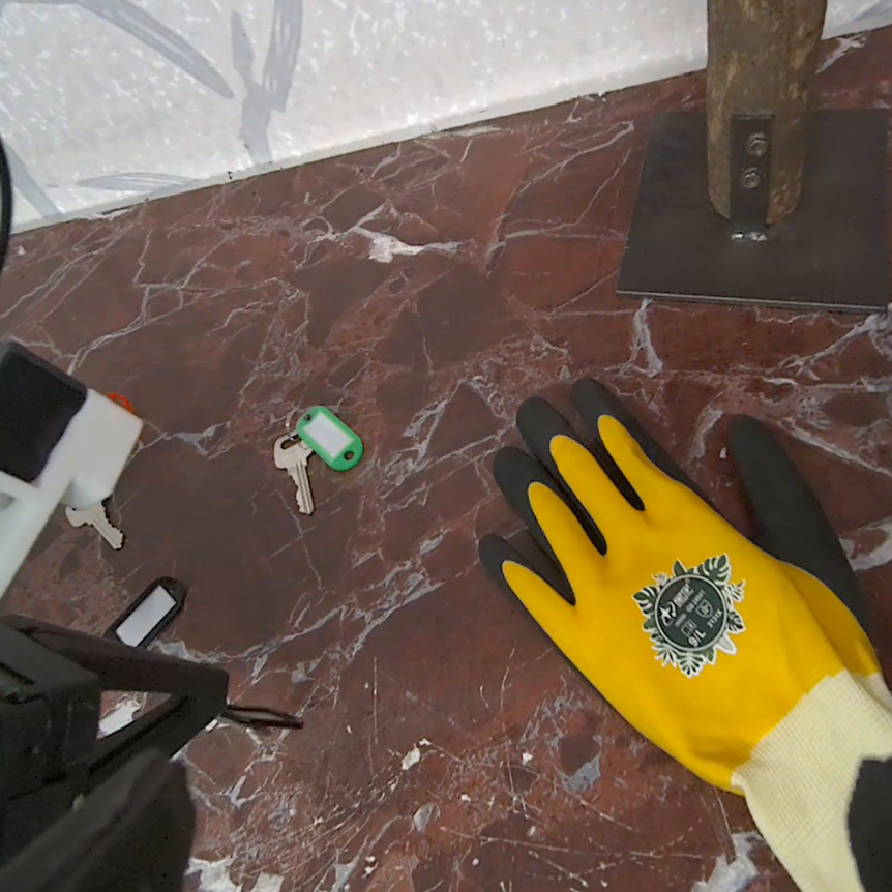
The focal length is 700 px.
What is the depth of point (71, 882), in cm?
7.3
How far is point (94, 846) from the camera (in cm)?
7.6
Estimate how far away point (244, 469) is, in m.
0.409
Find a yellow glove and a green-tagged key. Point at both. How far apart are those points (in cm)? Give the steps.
Yellow glove: pixel (709, 628), depth ≈ 28.2 cm
Green-tagged key: pixel (323, 429), depth ≈ 40.7 cm
Offset across the image ≈ 20.2 cm
Depth offset = 40.7 - 28.2 = 12.5 cm
Straight-line distance = √(offset across the image² + depth offset²) = √(20.2² + 12.5²) = 23.8 cm
